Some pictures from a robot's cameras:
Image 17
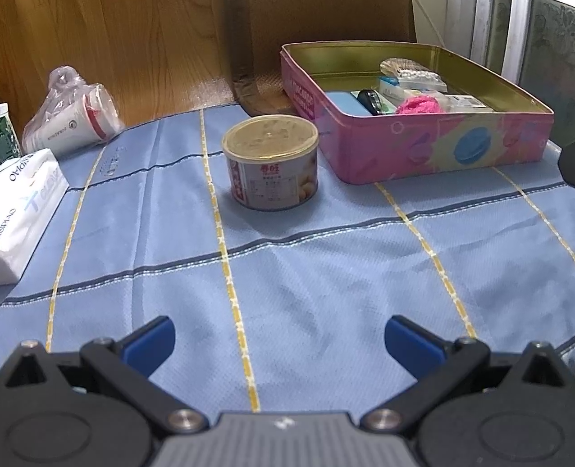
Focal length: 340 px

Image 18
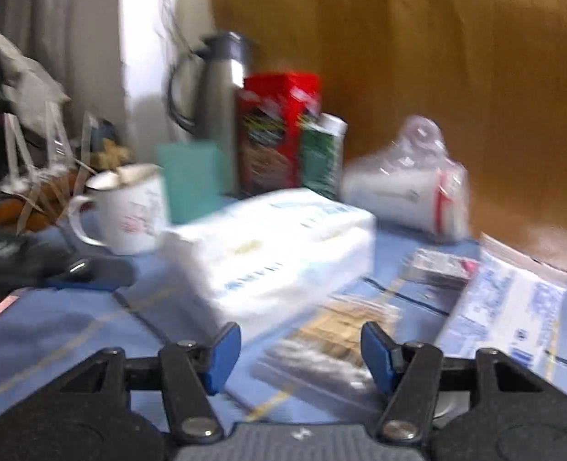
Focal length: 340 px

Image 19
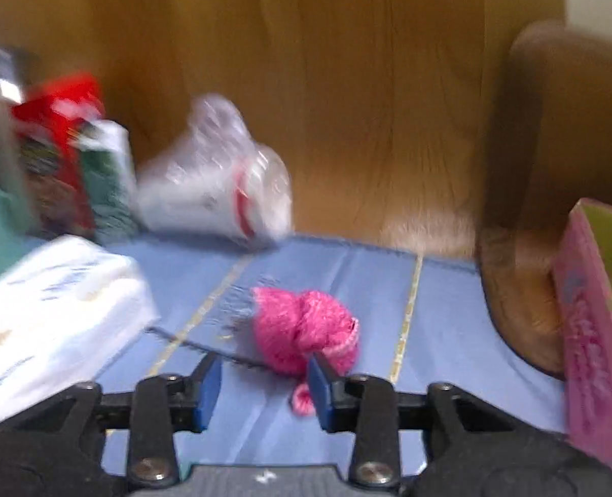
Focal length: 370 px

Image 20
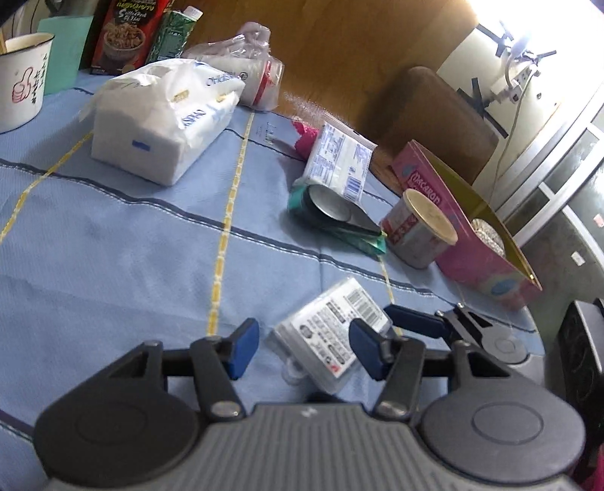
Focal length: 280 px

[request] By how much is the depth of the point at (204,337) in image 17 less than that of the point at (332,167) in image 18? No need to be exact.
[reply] 21cm.
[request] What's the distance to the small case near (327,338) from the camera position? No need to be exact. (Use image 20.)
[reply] Around 17cm.
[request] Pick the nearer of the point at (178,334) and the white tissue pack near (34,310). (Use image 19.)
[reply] The white tissue pack near (34,310).
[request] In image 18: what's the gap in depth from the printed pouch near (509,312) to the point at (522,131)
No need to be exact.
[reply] Around 16cm.
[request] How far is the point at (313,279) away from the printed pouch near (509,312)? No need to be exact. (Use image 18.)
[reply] Around 13cm.
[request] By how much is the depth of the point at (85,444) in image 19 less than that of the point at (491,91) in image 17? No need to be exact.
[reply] 35cm.
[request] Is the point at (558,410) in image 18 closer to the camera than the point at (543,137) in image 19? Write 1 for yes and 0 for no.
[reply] 1
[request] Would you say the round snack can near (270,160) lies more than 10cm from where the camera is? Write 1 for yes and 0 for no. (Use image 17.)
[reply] 1
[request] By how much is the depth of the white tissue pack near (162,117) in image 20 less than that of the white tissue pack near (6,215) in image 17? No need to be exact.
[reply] 8cm.
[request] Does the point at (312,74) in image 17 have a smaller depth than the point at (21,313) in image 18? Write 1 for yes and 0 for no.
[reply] 0
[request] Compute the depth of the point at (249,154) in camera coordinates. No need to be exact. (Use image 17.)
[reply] Around 25cm.
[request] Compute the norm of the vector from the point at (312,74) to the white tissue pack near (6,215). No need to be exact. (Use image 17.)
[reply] Around 48cm.
